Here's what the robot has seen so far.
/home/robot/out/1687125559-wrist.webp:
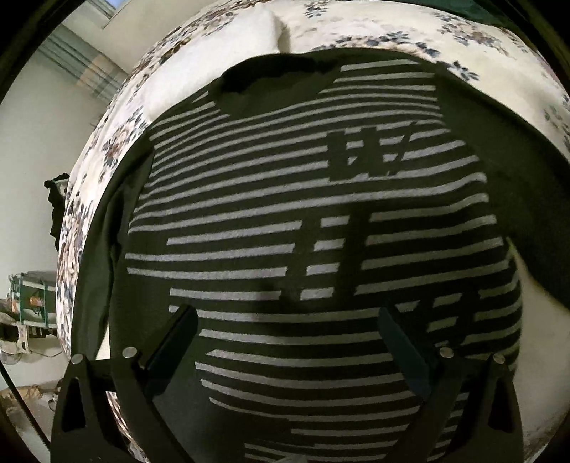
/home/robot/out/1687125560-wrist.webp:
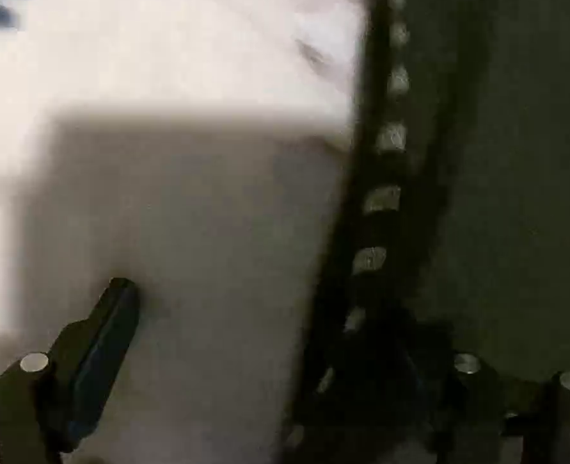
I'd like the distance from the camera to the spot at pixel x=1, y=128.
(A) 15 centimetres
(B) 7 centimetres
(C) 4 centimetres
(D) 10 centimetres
(D) 10 centimetres
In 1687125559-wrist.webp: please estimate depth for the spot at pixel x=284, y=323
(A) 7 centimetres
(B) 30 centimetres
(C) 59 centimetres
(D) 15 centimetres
(D) 15 centimetres
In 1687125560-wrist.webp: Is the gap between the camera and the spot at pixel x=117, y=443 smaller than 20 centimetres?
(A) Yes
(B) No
(A) Yes
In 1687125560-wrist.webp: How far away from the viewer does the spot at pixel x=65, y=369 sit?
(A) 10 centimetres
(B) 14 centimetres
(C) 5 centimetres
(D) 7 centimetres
(D) 7 centimetres
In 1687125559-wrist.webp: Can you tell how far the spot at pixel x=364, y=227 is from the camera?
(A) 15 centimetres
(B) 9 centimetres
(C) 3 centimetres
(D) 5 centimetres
(A) 15 centimetres
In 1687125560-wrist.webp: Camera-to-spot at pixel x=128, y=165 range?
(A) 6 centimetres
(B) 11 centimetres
(B) 11 centimetres
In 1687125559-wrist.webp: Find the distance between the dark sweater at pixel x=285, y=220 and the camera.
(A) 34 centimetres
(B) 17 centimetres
(B) 17 centimetres
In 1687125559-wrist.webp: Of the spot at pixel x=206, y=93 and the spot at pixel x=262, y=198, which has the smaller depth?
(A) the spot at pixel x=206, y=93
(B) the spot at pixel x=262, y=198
(B) the spot at pixel x=262, y=198
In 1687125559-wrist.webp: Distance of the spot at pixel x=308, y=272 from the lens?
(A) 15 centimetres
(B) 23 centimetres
(A) 15 centimetres
